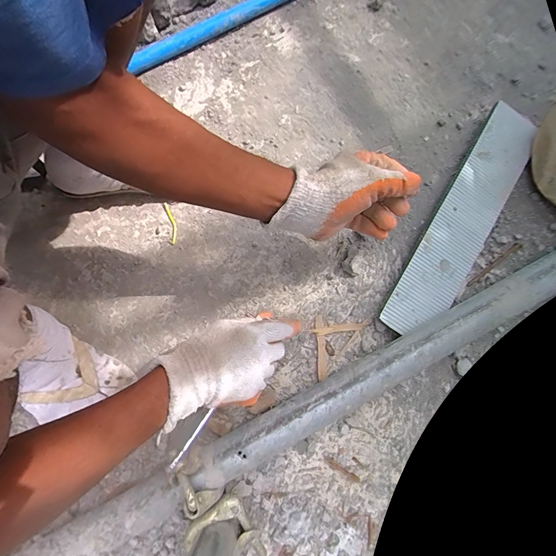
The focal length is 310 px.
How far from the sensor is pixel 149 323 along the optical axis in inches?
18.05

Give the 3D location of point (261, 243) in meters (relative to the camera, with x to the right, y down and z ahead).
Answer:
(-0.025, -0.054, 0.479)

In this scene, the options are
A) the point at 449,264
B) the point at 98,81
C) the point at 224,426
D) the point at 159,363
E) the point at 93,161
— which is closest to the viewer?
the point at 98,81

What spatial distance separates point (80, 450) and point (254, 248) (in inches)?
12.53

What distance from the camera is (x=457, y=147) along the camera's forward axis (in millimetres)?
514

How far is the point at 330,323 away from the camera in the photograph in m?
0.452

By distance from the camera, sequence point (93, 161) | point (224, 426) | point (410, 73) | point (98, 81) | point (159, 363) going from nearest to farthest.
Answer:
point (98, 81) < point (93, 161) < point (159, 363) < point (224, 426) < point (410, 73)

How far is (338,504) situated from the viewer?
1.332 feet

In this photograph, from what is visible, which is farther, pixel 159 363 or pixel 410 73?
pixel 410 73

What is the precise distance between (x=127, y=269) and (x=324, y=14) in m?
0.563

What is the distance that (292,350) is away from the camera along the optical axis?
1.463 ft

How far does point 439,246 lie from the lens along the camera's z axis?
0.452 metres

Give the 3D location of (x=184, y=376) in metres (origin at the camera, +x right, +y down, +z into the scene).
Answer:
(-0.095, 0.100, 0.315)

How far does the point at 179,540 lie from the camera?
400 mm

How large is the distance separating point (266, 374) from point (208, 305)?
150 mm

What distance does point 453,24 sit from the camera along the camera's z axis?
0.542m

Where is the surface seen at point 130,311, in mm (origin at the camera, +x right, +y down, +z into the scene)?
(-219, 50, 461)

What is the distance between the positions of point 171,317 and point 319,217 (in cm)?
27.5

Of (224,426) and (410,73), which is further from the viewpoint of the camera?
(410,73)

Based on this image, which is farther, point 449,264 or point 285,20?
point 285,20

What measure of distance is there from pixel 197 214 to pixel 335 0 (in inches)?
18.16

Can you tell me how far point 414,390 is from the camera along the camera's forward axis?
433 mm

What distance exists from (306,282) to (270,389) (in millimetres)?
163
